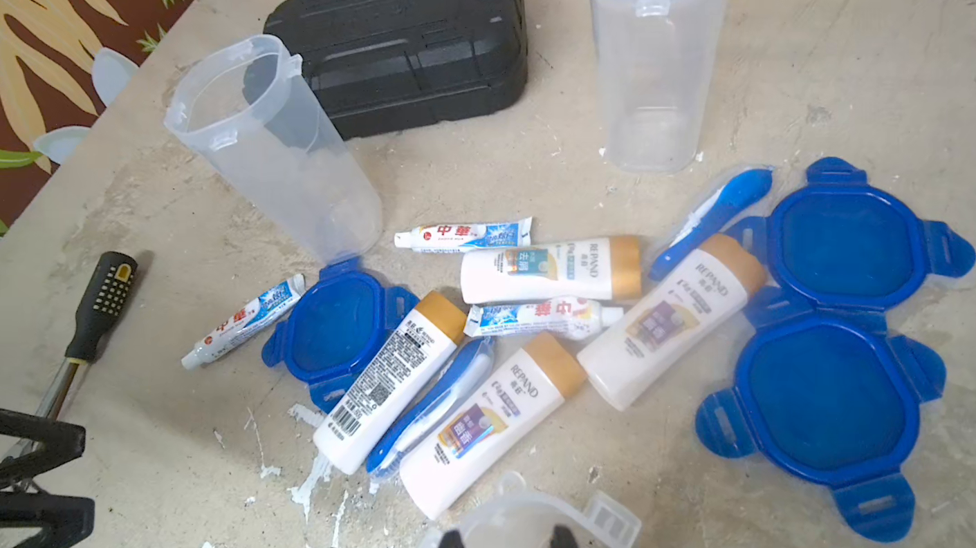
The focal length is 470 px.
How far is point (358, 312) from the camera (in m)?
0.343
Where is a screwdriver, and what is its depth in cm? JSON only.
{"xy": [101, 307], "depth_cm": 40.0}
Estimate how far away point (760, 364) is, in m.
0.263
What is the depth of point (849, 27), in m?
0.362
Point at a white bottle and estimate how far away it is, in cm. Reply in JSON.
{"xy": [714, 281], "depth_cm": 27.5}
